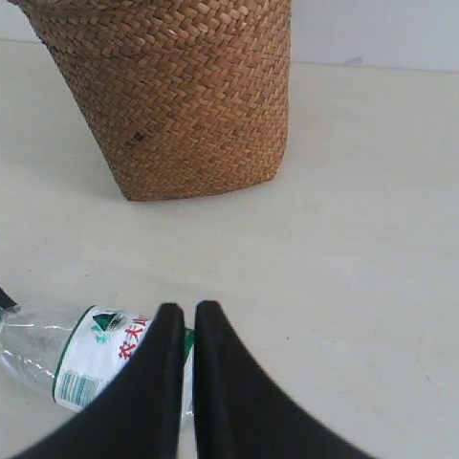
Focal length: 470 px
Only counting the approach direction, the label seen at (97, 349) is forward of the fingertip plane by 0.179 m.
The lateral move that lines the hand up with the label seen at (97, 349) is 0.063 m to the left.
The up/down offset of the label seen at (97, 349) from the tool axis, in the gripper's own frame, is 0.138 m down.
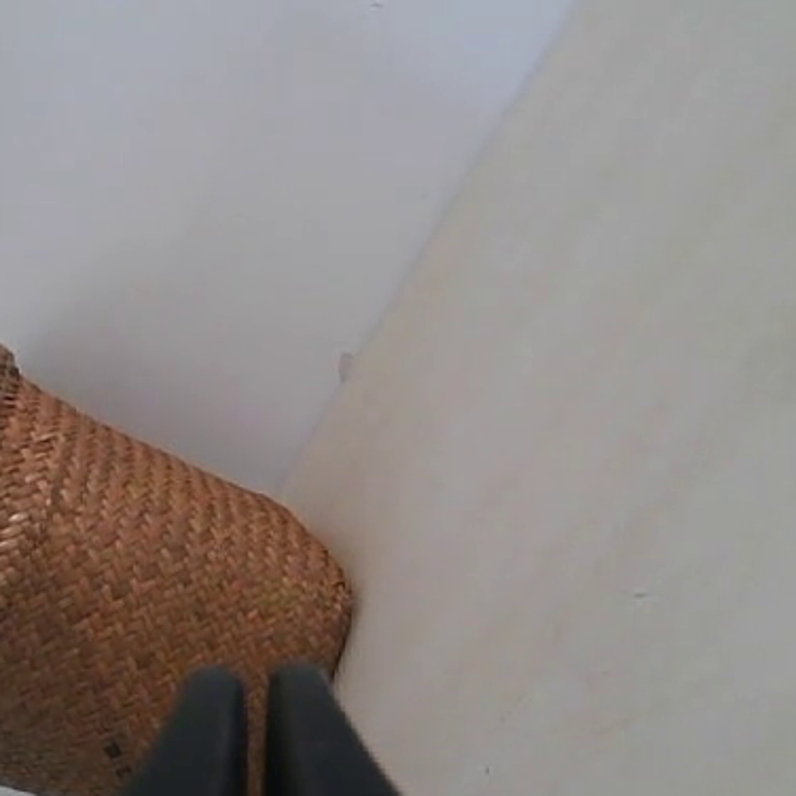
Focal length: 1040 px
Only counting the approach direction, the wicker basket seen at (81, 614) is forward of the fingertip plane by 0.361 m.
The lateral move that lines the hand up with the wicker basket seen at (81, 614) is 0.082 m to the left.
